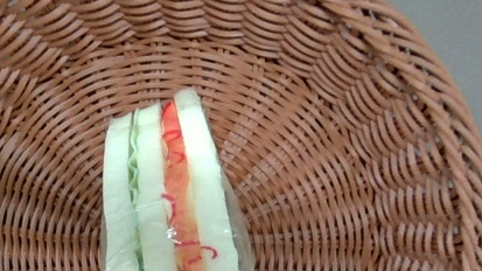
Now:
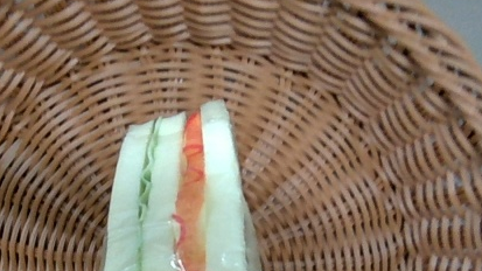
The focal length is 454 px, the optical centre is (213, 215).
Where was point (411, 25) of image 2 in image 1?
[364, 10]
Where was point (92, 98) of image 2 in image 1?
[82, 91]
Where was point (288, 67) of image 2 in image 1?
[260, 55]
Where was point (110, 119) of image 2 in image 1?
[99, 110]
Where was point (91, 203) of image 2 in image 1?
[85, 188]
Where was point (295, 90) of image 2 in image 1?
[268, 76]
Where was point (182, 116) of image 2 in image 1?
[157, 106]
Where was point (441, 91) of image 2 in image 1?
[396, 71]
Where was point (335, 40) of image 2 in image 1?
[299, 28]
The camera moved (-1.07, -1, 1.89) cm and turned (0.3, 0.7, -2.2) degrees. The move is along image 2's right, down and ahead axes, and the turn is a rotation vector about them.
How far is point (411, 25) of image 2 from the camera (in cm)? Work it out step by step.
In image 1: (364, 10)
Lens distortion: small
Corrected for the turn = (364, 10) rotated by (-0.3, -0.7, 2.2) degrees = (365, 19)
Parallax in x = 365 - 411 = -46 px
Pixels from centre = 365 - 213 = 152 px
Depth = (focal length · move right - pixels from centre · move ahead) / parallax = (454 · (-1.07) - 152 · 1.89) / (-46) = (-485.78 - 287.28) / (-46) = -773.06 / (-46) = 16.8 cm
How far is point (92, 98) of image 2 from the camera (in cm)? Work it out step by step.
In image 1: (82, 91)
Lens distortion: small
Corrected for the turn = (82, 91) rotated by (-0.3, -0.7, 2.2) degrees = (81, 88)
Parallax in x = 81 - 92 = -11 px
Pixels from centre = 81 - 213 = -132 px
Depth = (focal length · move right - pixels from centre · move ahead) / parallax = (454 · (-1.07) - (-132) · 1.89) / (-11) = (-485.78 - (-249.48)) / (-11) = -236.3 / (-11) = 21.5 cm
